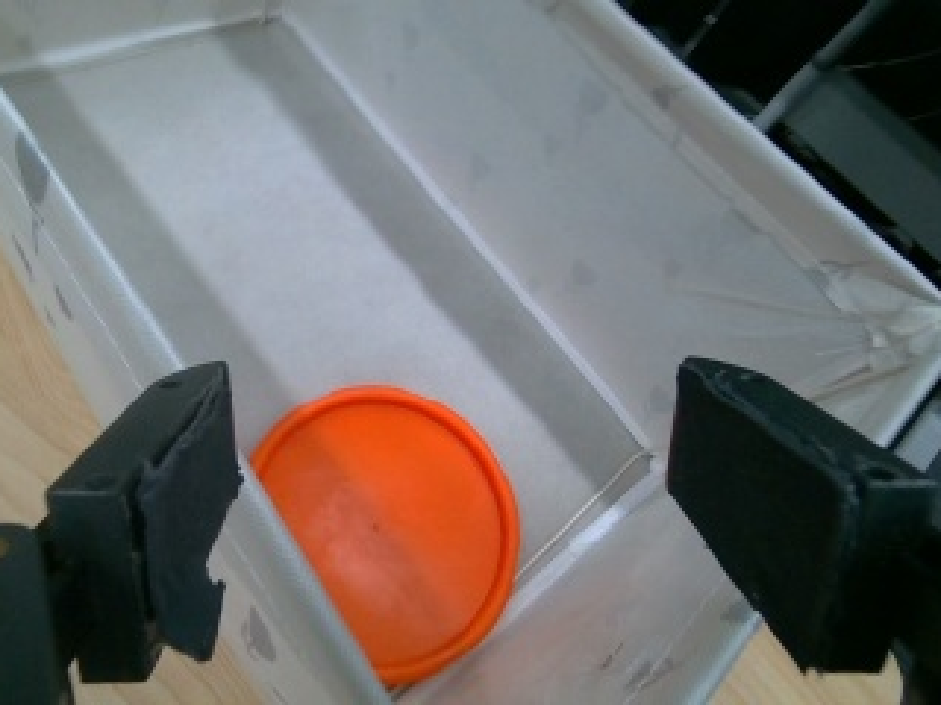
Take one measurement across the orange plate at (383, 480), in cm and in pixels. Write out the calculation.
Actual size ≈ 15.0 cm
Opposite edges: (332, 394), (479, 639)
Size in the image = √((479 - 332)² + (639 - 394)²) = 286 px
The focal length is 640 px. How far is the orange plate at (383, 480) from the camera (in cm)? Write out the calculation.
Distance from the camera = focal length · actual size / size in the image = 640 · 15.0 / 286 = 33.6 cm
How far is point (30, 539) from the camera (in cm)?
6.2
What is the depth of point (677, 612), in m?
0.202
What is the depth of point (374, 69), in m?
0.464
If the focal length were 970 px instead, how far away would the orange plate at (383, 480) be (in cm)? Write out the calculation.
Distance from the camera = focal length · actual size / size in the image = 970 · 15.0 / 286 = 50.9 cm
